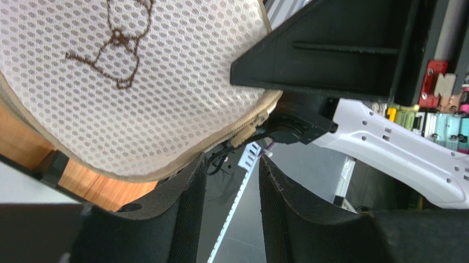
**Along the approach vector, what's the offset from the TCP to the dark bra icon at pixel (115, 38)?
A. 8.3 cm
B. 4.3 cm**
B. 4.3 cm

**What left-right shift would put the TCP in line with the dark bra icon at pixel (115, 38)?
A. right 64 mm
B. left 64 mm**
B. left 64 mm

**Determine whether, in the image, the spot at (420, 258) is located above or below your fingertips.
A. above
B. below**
B. below

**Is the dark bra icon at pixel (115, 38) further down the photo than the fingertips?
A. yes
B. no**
B. no

